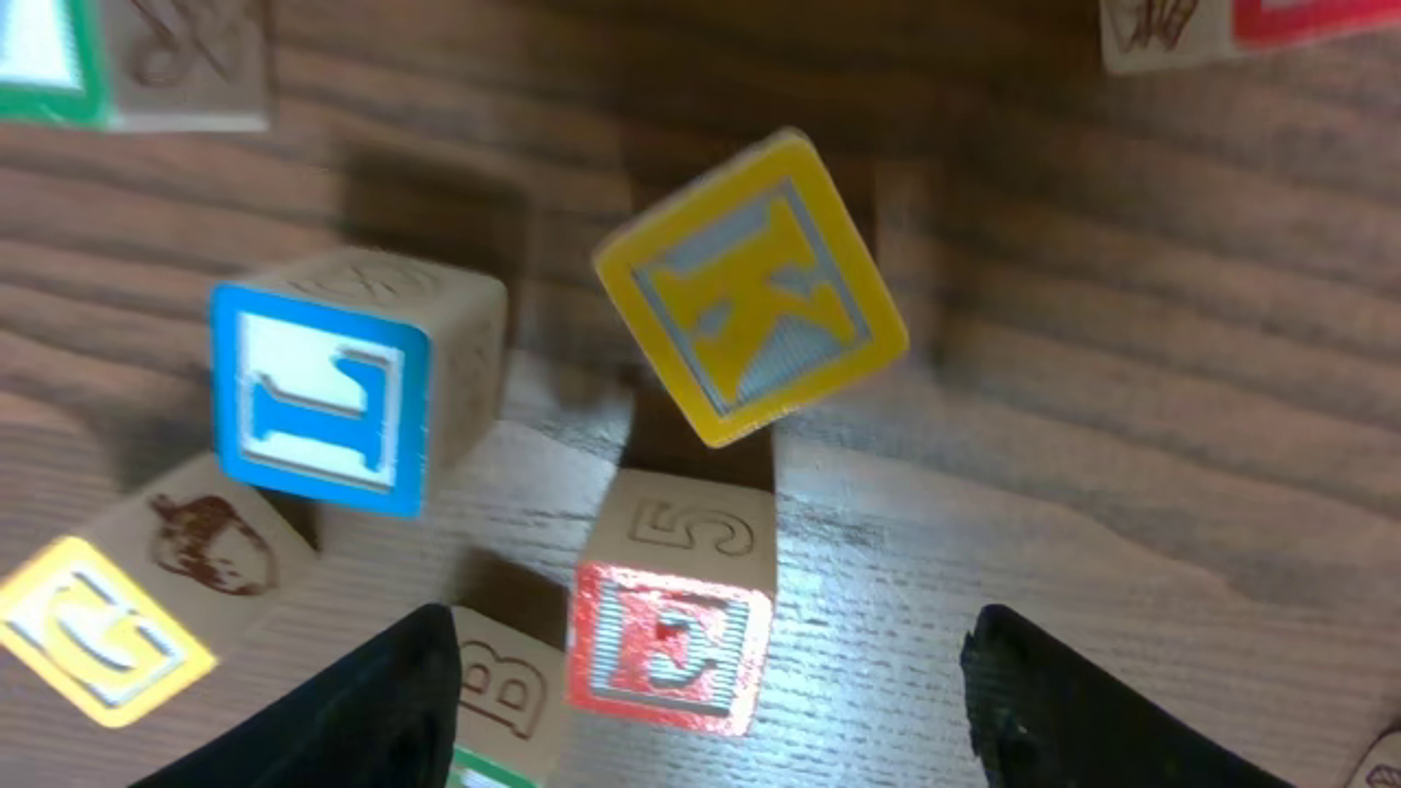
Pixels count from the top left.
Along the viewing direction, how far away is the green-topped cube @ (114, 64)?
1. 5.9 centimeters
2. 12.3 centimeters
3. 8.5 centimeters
3.
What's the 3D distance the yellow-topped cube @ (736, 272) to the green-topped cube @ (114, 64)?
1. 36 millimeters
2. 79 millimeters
2.
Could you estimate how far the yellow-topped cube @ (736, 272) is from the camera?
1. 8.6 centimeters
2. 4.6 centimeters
1.
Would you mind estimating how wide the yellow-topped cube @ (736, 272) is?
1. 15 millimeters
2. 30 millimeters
2.
